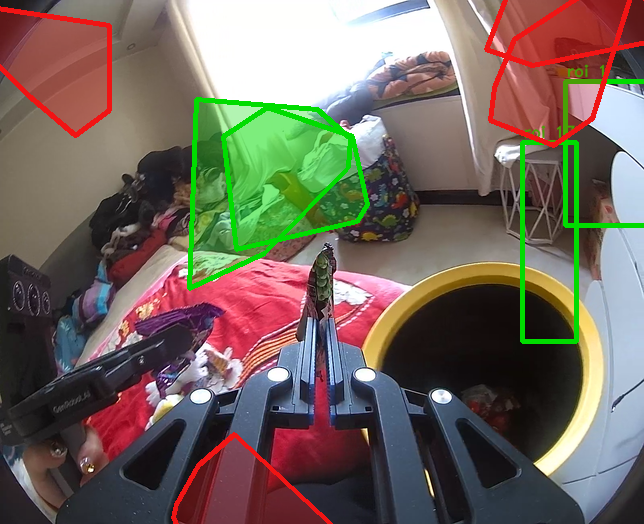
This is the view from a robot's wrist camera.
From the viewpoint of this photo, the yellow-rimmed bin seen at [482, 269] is twenty-six centimetres away.
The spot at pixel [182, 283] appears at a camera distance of sixty-four centimetres.
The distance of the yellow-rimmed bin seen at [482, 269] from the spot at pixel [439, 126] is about one hundred fourteen centimetres.
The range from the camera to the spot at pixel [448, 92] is eighty-seven centimetres.
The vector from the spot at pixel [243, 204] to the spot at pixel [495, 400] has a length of one hundred sixty-two centimetres.
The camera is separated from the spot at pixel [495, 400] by twenty-seven centimetres.
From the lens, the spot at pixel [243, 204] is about one hundred fifty-five centimetres away.
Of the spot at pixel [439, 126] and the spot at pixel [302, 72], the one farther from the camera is the spot at pixel [302, 72].
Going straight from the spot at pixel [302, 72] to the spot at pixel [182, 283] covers one hundred sixty-nine centimetres.
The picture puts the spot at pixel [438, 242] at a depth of one hundred twelve centimetres.
